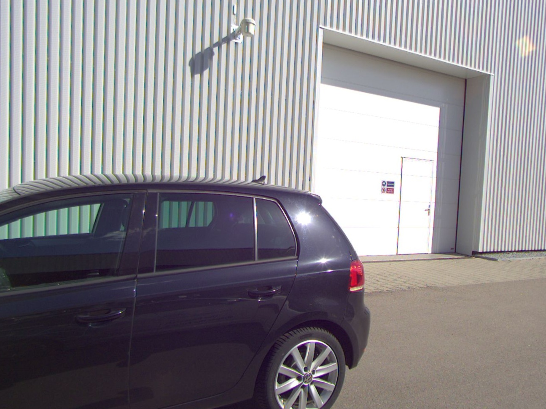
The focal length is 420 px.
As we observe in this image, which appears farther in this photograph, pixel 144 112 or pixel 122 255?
pixel 144 112

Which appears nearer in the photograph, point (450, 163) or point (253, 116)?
point (253, 116)

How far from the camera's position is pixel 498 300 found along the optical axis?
19.7 ft

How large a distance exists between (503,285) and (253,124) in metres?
5.03

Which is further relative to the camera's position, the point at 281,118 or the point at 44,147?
the point at 281,118

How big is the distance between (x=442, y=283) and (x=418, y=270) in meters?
1.00

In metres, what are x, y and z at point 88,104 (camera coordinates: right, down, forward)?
(-2.73, -1.42, 6.12)

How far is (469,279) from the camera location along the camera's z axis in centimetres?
736

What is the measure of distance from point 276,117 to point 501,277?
199 inches

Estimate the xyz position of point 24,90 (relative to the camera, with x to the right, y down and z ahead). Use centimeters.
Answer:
(-343, -151, 571)

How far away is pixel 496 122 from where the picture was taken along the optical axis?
1063 cm

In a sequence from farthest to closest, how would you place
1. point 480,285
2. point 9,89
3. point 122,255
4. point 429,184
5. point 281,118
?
point 429,184, point 281,118, point 480,285, point 9,89, point 122,255

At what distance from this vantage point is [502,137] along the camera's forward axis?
425 inches

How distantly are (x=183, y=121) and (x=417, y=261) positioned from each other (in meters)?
5.65

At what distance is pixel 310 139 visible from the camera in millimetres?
7969

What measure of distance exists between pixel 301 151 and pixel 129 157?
10.3 ft

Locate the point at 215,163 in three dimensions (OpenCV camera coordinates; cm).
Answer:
(-99, -67, 706)

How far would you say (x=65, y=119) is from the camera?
595 cm

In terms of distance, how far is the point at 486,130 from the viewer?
10456 millimetres

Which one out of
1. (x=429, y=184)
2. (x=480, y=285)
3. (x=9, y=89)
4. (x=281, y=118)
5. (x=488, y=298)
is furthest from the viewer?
(x=429, y=184)

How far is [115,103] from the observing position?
6.27 meters

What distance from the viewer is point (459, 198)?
10.9 meters

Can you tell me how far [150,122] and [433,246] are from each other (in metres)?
7.69
